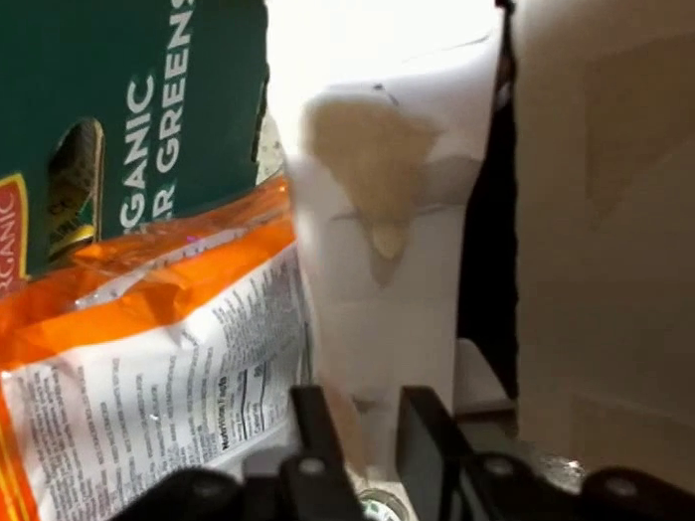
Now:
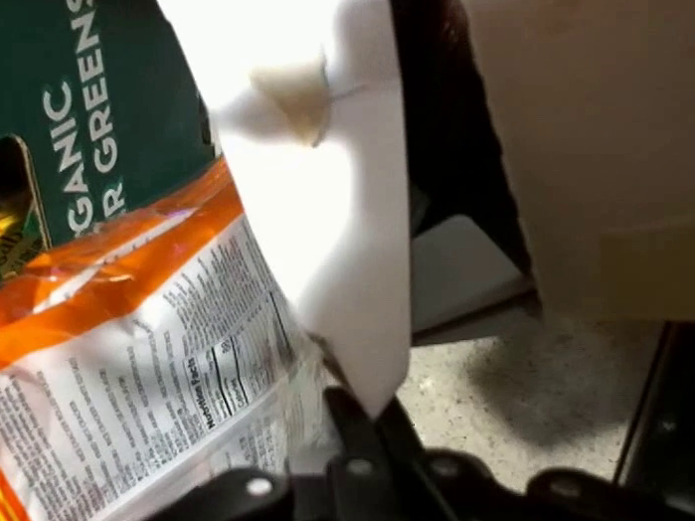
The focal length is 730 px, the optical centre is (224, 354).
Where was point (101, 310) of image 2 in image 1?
[151, 315]
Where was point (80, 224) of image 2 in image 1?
[129, 220]
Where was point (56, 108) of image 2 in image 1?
[137, 100]
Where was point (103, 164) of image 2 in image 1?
[164, 164]
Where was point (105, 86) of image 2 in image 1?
[184, 86]
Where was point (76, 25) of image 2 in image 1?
[173, 21]
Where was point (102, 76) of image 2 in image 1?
[184, 76]
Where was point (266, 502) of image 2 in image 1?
on the gripper
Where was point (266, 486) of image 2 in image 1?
on the gripper
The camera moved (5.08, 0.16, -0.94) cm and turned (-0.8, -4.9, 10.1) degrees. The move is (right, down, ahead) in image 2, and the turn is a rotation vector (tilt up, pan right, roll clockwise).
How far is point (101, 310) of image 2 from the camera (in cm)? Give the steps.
Match in image 1: (151, 315)
Lens distortion: small
Without the rotation = (151, 315) rotated by (0.8, 4.9, -10.1) degrees = (207, 313)
Shift in x = 207 - 101 = 106 px
Pixels from centre = 207 - 224 = -17 px
Depth = (focal length * move right - pixels from centre * move ahead) / shift = (730 * 5.08 - (-17) * (-0.94)) / 106 = (3708.4 - 15.98) / 106 = 3692.42 / 106 = 34.8 cm
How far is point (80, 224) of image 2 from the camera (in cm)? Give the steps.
Match in image 1: (129, 220)
Lens distortion: small
Without the rotation = (129, 220) rotated by (0.8, 4.9, -10.1) degrees = (169, 224)
Shift in x = 169 - 80 = 89 px
Pixels from centre = 169 - 224 = -55 px
Depth = (focal length * move right - pixels from centre * move ahead) / shift = (730 * 5.08 - (-55) * (-0.94)) / 89 = (3708.4 - 51.7) / 89 = 3656.7 / 89 = 41.1 cm
